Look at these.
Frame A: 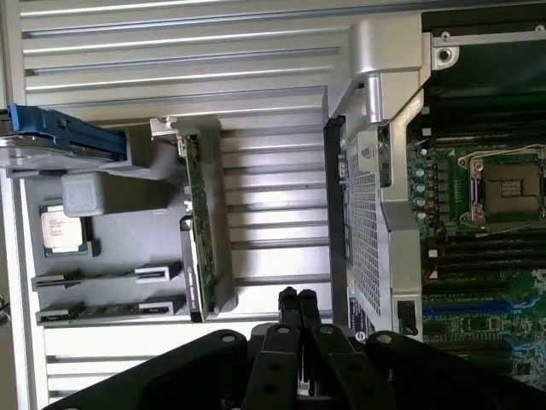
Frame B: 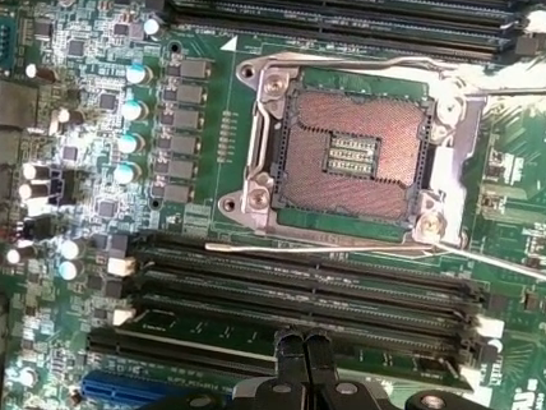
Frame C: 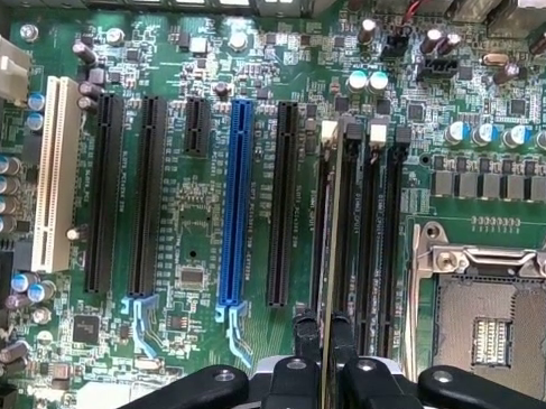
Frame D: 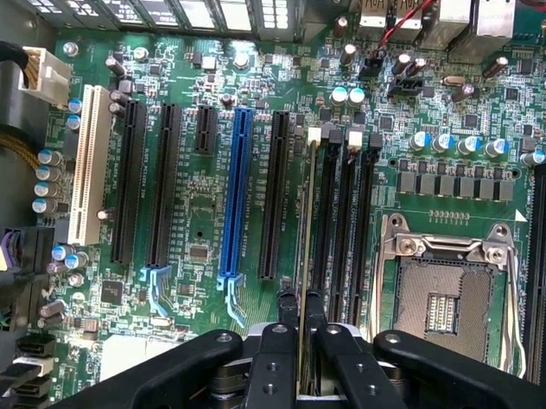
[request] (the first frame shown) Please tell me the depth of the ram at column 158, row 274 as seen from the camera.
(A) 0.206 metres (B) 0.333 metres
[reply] (B) 0.333 metres
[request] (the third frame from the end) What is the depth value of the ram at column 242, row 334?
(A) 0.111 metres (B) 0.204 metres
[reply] (B) 0.204 metres
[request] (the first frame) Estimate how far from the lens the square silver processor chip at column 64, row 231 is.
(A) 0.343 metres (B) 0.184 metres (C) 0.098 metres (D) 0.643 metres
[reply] (A) 0.343 metres
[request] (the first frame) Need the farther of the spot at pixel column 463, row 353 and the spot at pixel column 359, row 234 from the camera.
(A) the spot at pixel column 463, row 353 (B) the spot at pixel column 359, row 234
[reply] (A) the spot at pixel column 463, row 353
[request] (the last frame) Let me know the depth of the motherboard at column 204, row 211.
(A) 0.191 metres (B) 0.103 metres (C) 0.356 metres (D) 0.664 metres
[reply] (A) 0.191 metres
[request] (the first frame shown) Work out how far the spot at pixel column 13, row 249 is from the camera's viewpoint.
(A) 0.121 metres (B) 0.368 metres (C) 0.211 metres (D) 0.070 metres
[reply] (B) 0.368 metres
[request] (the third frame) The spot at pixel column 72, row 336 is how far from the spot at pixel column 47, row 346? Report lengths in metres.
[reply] 0.013 metres
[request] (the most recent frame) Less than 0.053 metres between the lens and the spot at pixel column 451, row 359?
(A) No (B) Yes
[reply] (A) No
